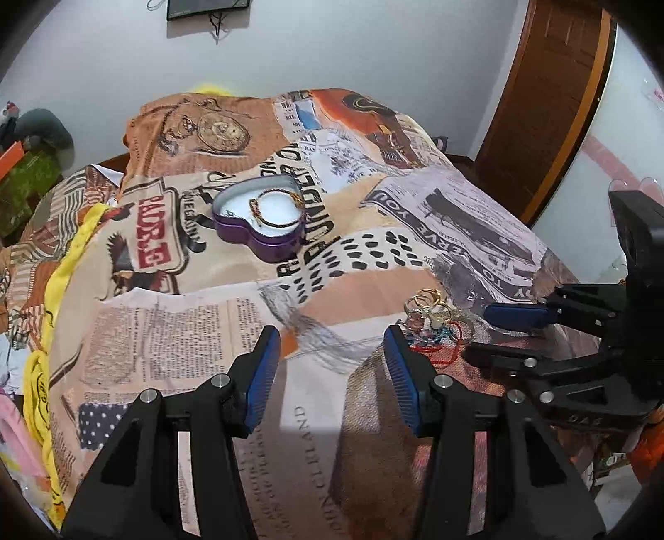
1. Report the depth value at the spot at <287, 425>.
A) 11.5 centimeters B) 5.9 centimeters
A)
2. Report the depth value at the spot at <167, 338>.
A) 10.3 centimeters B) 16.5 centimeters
B)
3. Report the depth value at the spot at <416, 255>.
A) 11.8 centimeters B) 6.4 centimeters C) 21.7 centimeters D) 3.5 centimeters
C)
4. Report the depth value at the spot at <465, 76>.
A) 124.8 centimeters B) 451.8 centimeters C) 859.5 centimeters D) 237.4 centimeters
A)
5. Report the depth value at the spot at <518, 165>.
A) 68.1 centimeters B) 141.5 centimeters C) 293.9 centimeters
B)
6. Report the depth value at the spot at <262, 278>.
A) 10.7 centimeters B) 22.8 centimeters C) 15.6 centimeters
B)
